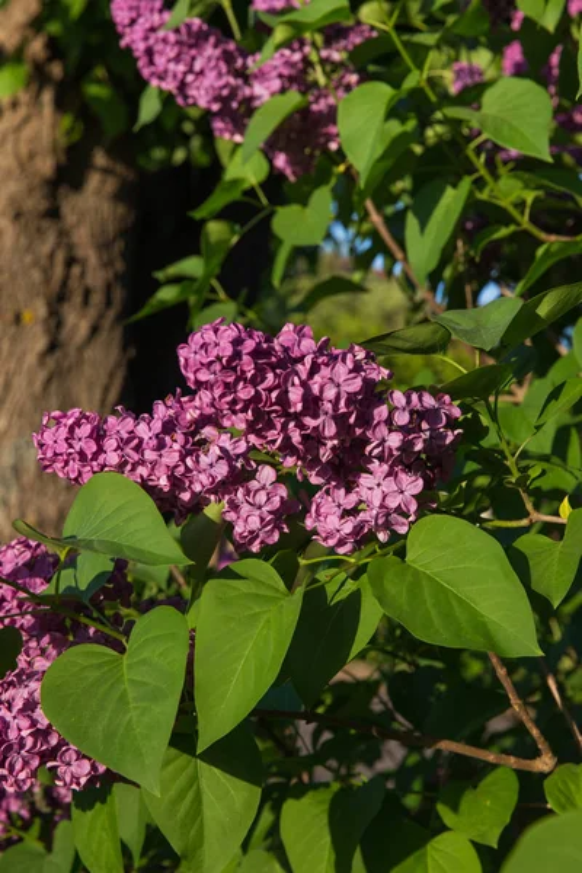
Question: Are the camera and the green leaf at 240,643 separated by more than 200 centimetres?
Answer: no

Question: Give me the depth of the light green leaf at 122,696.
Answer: 68.0 centimetres

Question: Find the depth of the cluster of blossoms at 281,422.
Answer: 71.6 centimetres

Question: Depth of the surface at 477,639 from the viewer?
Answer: 66.3 centimetres

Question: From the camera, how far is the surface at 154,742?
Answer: 65.3 centimetres

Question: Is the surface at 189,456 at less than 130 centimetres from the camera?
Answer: yes

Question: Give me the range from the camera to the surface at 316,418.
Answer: 70.8 centimetres

